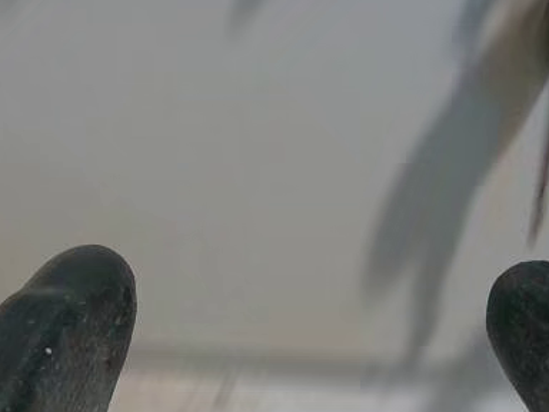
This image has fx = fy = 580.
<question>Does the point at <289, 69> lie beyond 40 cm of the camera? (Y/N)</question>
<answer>N</answer>
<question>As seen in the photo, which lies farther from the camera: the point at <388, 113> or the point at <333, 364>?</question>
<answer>point at <333, 364></answer>
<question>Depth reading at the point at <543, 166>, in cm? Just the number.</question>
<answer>17.6</answer>
